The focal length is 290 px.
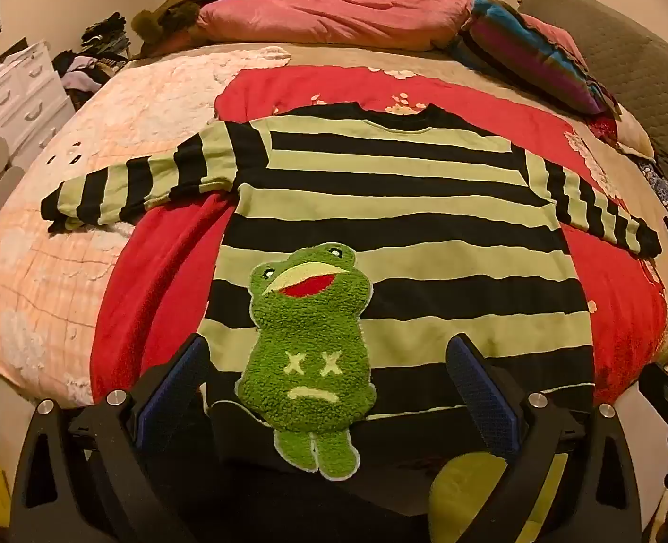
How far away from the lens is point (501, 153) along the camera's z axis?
1.309 feet

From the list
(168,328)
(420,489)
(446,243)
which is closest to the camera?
(420,489)

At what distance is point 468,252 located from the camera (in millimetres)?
278

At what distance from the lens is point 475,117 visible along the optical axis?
46.5 centimetres

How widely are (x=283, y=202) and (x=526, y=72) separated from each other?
85.0cm

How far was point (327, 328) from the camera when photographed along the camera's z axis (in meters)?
0.23

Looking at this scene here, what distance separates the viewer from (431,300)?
0.25 meters

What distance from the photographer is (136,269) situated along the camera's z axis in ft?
0.84

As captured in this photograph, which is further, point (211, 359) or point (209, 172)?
point (209, 172)

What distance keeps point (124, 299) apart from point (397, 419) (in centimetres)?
28.2

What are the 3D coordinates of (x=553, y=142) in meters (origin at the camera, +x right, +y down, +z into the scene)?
(0.494, -0.278, 0.461)

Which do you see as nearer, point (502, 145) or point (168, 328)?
point (168, 328)

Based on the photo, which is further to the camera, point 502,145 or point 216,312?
point 502,145

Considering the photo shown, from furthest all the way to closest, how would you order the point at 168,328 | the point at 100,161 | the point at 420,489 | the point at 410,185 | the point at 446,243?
1. the point at 100,161
2. the point at 410,185
3. the point at 446,243
4. the point at 168,328
5. the point at 420,489

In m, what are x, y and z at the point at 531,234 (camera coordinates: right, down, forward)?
(0.250, -0.044, 0.304)

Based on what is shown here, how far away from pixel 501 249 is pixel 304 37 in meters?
0.84

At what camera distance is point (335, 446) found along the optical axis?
0.20m

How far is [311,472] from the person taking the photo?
16.9cm

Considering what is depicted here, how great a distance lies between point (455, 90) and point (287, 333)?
0.62 m

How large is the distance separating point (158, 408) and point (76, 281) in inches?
13.02

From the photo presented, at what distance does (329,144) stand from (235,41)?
0.79 meters

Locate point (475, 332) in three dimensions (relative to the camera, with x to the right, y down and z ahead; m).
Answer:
(0.128, 0.056, 0.237)

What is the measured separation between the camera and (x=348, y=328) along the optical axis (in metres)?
0.23
